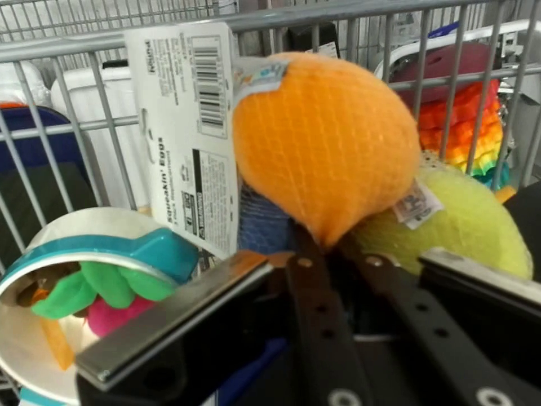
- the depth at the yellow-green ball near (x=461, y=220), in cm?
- 15.5cm.
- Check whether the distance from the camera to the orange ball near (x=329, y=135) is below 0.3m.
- Yes.
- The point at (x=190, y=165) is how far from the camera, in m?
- 0.194m.
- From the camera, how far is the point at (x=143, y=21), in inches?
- 32.5in.
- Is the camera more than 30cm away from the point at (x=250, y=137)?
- No.
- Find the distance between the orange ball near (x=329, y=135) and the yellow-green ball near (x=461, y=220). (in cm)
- 6.0cm.
